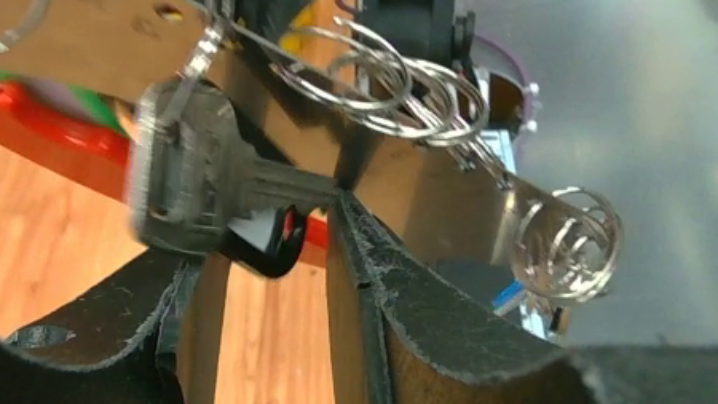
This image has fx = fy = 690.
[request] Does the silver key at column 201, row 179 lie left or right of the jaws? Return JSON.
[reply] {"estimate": "left"}
